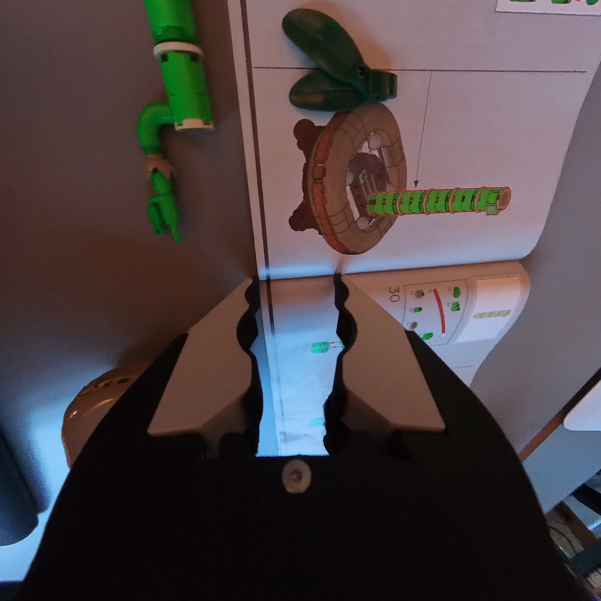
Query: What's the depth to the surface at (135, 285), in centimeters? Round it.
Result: 14 cm.
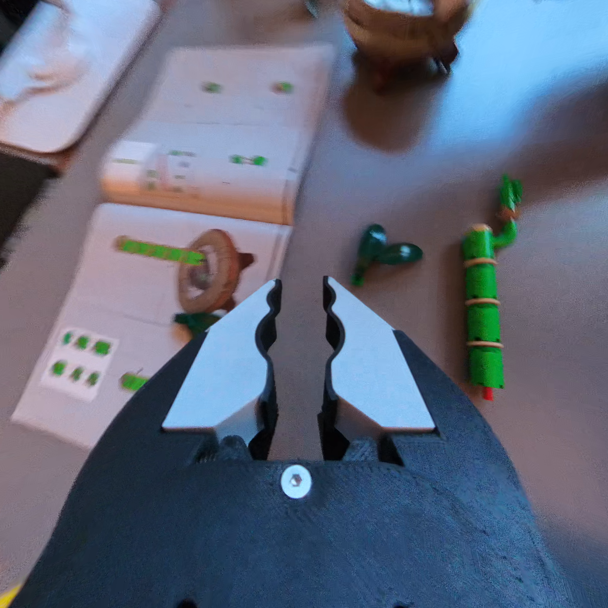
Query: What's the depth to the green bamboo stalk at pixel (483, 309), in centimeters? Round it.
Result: 15 cm.
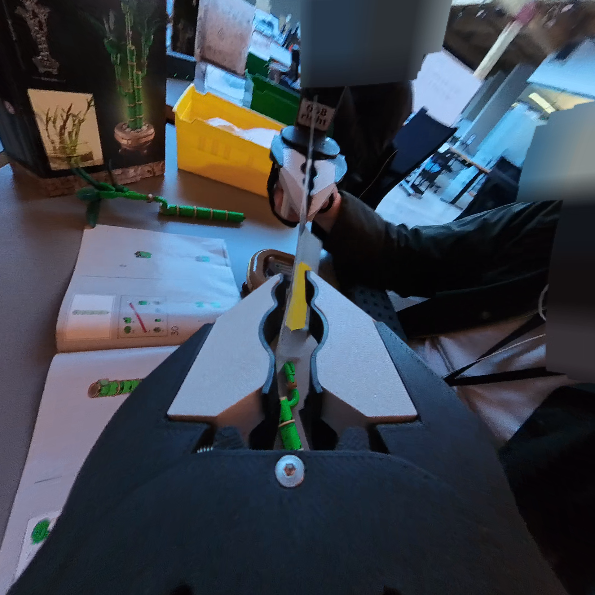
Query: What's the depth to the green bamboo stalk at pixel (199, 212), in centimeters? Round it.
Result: 41 cm.
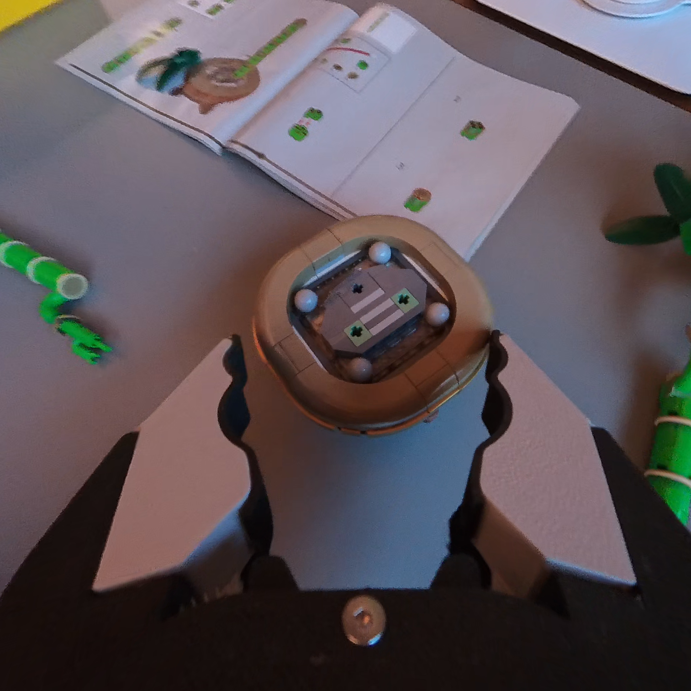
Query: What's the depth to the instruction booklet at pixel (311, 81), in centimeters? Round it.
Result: 27 cm.
